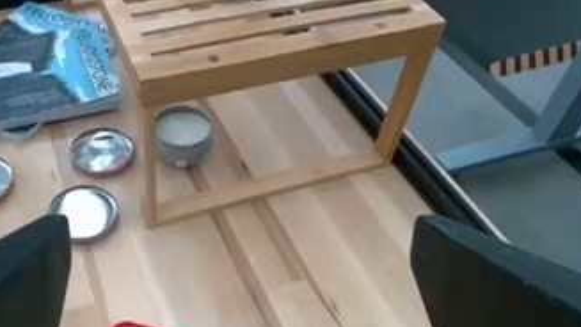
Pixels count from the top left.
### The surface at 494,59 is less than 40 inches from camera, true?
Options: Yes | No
No

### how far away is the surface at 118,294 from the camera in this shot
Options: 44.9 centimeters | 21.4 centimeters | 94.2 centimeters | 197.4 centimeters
44.9 centimeters

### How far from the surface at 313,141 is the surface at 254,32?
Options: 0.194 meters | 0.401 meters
0.194 meters

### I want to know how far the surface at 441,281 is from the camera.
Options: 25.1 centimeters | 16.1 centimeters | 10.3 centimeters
10.3 centimeters

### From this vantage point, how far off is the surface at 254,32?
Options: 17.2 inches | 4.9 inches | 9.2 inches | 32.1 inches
17.2 inches

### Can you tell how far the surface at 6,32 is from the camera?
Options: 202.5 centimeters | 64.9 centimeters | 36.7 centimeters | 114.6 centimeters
64.9 centimeters

